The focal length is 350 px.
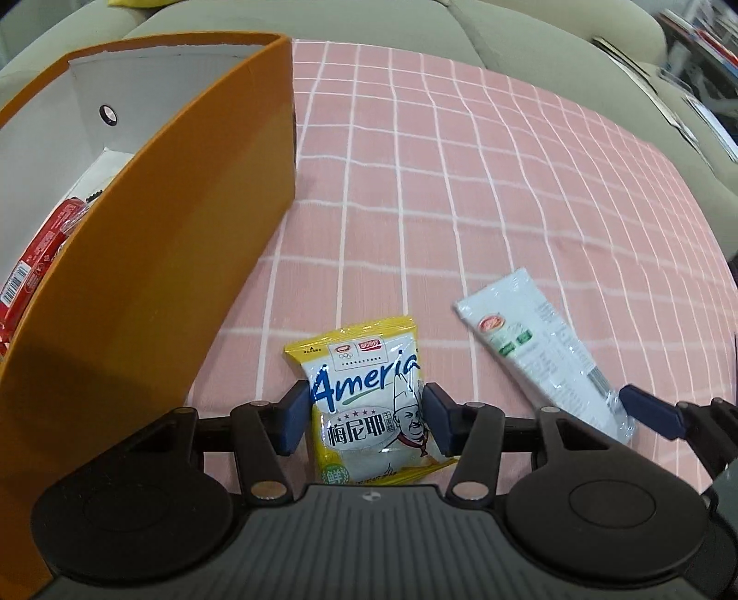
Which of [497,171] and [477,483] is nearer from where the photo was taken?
[477,483]

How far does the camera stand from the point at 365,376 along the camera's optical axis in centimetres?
14.9

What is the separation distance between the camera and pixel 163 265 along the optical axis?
10.7cm

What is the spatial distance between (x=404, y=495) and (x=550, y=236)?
239mm

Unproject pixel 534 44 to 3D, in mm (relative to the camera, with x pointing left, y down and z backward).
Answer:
(-328, -525, -475)

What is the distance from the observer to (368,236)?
21.2 centimetres

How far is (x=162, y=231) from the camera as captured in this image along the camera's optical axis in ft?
0.326

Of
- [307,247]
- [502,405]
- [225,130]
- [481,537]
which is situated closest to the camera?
[481,537]

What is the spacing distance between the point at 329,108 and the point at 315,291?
18.5 cm

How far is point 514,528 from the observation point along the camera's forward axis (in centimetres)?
4.7

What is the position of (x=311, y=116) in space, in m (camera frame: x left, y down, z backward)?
(0.050, -0.165, -0.261)

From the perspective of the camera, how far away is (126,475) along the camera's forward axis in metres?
0.054

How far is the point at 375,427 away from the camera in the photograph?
0.141 meters

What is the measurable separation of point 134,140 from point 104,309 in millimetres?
213

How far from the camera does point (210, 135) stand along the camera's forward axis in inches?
4.06

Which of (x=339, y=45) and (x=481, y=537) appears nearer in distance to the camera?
(x=481, y=537)

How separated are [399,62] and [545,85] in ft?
0.801

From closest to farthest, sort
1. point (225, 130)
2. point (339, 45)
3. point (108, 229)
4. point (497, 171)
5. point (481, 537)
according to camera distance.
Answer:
point (481, 537), point (108, 229), point (225, 130), point (497, 171), point (339, 45)

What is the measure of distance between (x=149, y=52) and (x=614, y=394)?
35.1 centimetres

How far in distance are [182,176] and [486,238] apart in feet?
0.629

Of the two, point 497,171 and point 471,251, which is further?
point 497,171

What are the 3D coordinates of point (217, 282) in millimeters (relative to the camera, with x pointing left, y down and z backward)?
(73, -13, -154)

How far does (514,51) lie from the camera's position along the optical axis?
43.5 centimetres
